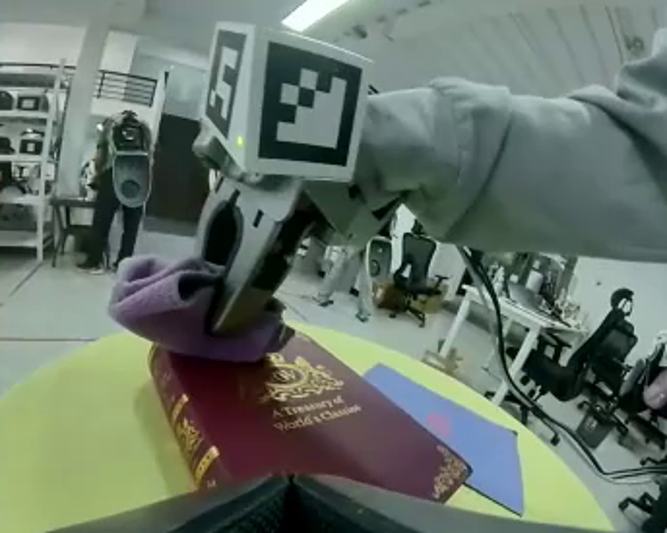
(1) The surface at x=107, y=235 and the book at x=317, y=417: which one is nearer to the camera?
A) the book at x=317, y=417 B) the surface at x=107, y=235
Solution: A)
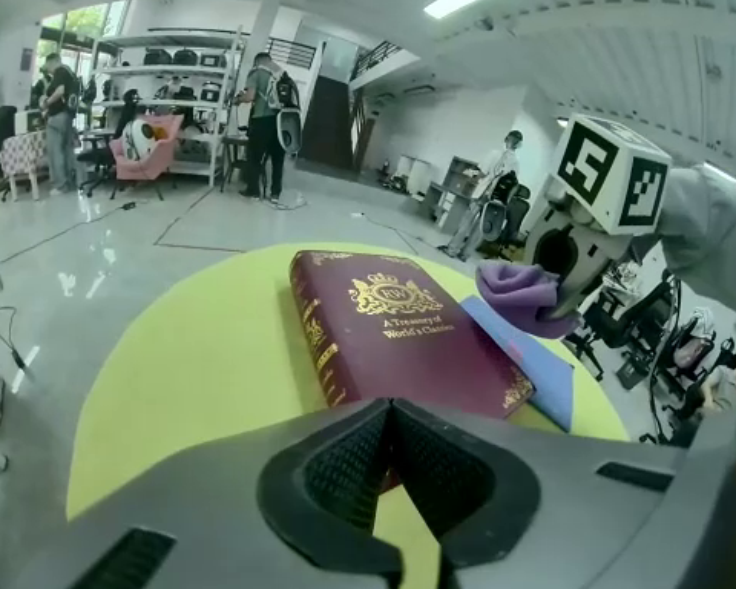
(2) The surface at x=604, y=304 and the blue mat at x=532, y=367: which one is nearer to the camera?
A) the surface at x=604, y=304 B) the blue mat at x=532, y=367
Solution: B)
